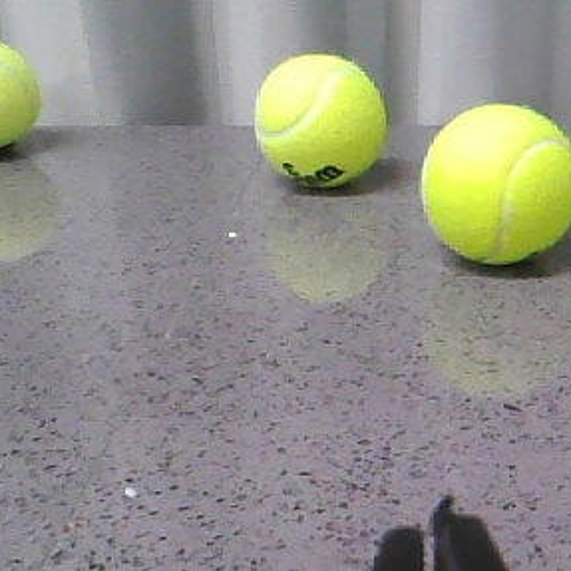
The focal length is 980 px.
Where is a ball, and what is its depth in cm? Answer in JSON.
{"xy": [500, 180], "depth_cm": 38.1}
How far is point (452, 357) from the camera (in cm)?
34.3
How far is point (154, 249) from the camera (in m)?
0.438
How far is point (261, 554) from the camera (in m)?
0.248
